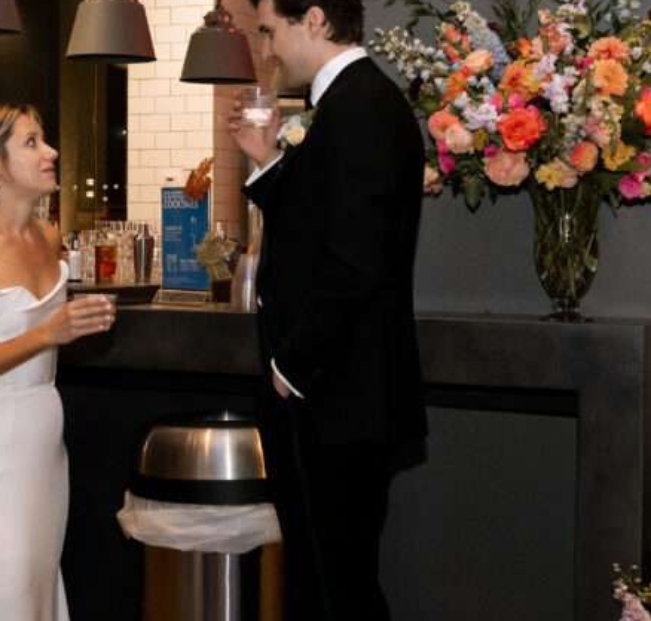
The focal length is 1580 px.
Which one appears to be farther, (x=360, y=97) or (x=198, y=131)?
(x=198, y=131)

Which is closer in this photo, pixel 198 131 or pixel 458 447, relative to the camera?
pixel 458 447

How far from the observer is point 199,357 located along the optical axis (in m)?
3.86

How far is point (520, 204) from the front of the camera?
13.1 ft

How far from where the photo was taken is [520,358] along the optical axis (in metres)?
3.59

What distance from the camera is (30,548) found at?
3.01 metres

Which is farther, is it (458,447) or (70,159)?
(70,159)

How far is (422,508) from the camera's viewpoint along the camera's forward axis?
13.4ft

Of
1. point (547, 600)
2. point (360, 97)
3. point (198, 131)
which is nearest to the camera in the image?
point (360, 97)

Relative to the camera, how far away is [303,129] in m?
3.24

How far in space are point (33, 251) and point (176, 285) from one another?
1.07 meters

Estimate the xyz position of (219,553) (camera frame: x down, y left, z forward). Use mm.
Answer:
(552, 241, 3582)

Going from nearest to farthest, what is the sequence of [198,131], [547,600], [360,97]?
[360,97], [547,600], [198,131]

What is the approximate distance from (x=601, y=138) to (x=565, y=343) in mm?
455

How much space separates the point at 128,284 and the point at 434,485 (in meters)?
1.35

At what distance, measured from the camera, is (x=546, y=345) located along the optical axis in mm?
3566

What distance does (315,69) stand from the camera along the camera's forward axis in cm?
312

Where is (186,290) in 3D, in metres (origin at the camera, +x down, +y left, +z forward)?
(-0.05, 0.37, 4.17)

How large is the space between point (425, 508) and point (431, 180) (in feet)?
2.81

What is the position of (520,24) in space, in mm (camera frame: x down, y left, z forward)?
(-690, -468, 3888)

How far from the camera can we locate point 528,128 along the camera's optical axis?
357 cm

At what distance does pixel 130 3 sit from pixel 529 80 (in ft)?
8.86

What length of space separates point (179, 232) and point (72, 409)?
628 millimetres
